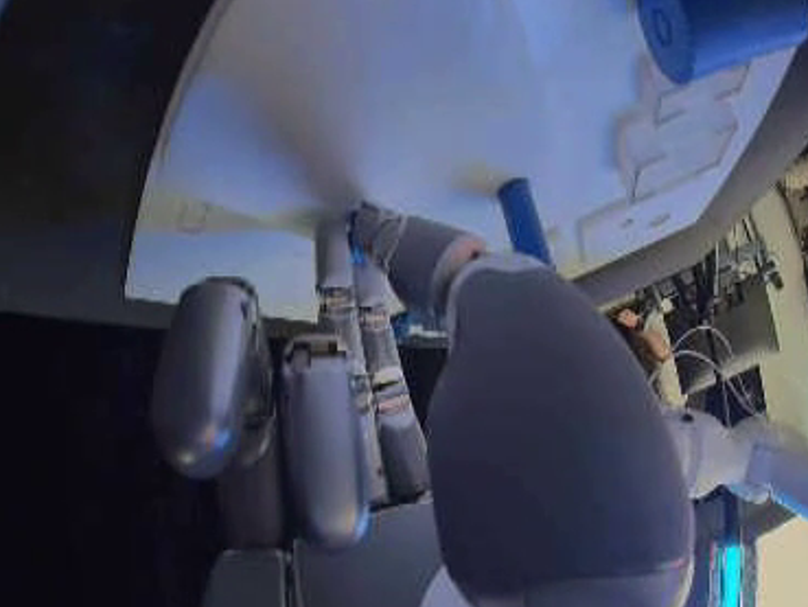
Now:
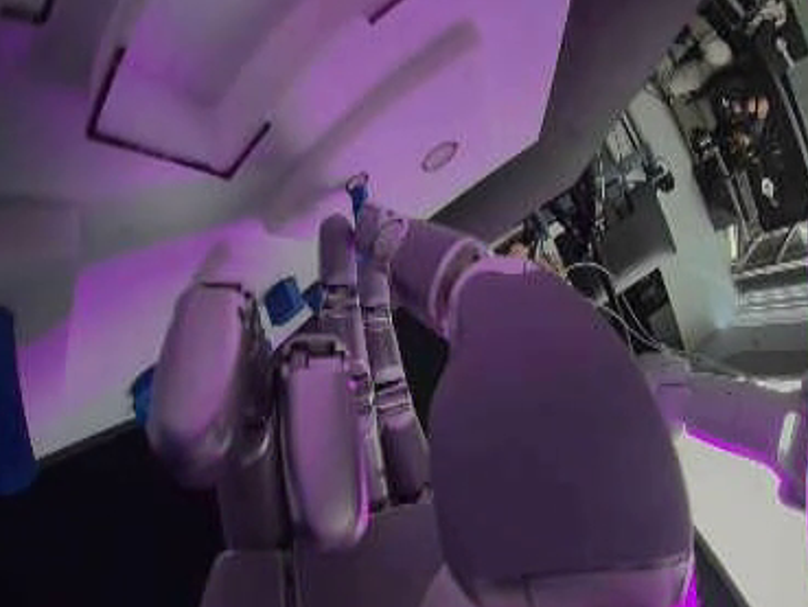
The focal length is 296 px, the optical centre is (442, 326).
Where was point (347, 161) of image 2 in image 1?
[633, 213]
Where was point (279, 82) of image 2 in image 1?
[663, 181]
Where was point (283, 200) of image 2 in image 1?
[600, 221]
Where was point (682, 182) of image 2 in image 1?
[791, 282]
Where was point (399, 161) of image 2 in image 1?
[644, 221]
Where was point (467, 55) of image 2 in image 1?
[693, 179]
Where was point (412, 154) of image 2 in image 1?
[650, 219]
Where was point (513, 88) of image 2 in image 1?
[699, 194]
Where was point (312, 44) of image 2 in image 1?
[675, 174]
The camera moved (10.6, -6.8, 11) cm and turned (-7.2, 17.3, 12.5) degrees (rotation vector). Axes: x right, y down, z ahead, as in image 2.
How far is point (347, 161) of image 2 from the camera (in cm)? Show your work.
Match in image 1: (633, 213)
Lens distortion: too large to triangulate
Depth by eye ≈ 11.3 cm
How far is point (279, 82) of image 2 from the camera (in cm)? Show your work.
Match in image 1: (663, 181)
Lens distortion: too large to triangulate
Depth by eye ≈ 5.3 cm
